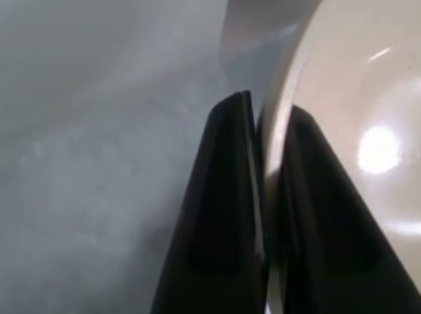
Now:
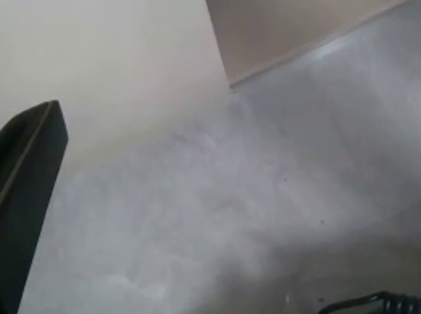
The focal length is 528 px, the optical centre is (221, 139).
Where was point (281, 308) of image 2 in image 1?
hidden
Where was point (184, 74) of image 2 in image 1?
[182, 49]
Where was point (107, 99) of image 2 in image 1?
[107, 68]
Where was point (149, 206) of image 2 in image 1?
[120, 168]
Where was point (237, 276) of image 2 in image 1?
hidden
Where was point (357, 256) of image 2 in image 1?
hidden
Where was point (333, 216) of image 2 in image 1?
hidden
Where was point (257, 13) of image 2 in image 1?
out of view
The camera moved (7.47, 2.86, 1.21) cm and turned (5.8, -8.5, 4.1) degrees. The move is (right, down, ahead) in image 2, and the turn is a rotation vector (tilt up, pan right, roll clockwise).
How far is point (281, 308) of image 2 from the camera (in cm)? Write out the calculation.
Same point in image 1: hidden, so can't triangulate
Depth ≈ 69.1 cm
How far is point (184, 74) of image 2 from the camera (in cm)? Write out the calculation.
Same point in image 1: (182, 49)
Lens distortion: small
With the camera's turn undone = (182, 49) rotated by (-5.8, 8.5, -4.1) degrees = (256, 104)
Shift in x = 256 − 184 = 72 px
Pixels from centre = 256 − 221 = 35 px
Depth = (focal length × move right − pixels from centre × move ahead) / shift = (528 × 7.47 − 35 × 1.21) / 72 = (3944.16 − 42.35) / 72 = 3901.81 / 72 = 54.2 cm
